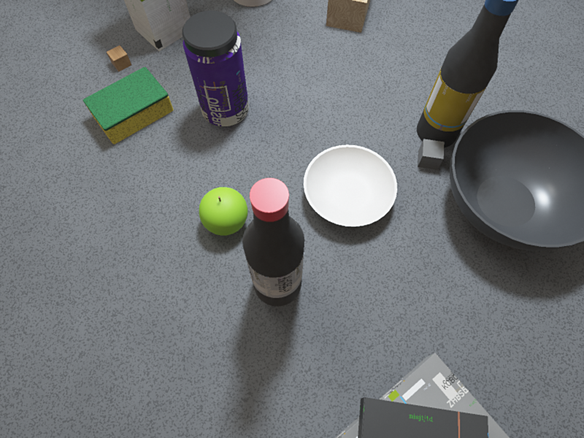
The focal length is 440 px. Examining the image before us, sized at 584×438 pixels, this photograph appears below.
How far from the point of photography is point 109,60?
70.5 centimetres

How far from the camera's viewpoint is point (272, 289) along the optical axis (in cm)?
47.0

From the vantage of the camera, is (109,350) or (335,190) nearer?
(109,350)

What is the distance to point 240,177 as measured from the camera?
2.012 ft

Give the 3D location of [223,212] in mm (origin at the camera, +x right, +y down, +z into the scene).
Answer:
(-82, -8, 531)

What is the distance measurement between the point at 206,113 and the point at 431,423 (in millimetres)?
476

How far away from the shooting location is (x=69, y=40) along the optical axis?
0.723m

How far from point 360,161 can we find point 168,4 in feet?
1.234

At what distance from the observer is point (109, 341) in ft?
1.702

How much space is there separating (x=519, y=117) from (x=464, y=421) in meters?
0.385

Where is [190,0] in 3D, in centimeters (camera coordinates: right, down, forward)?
(-17.5, -37.9, 76.4)

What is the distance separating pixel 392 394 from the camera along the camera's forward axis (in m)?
0.460

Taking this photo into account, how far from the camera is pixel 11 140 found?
2.097 feet

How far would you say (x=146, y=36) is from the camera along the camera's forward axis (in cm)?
71.4

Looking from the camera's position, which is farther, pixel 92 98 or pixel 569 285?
pixel 92 98

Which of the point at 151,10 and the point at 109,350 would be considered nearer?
the point at 109,350

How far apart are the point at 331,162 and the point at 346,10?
0.895 feet
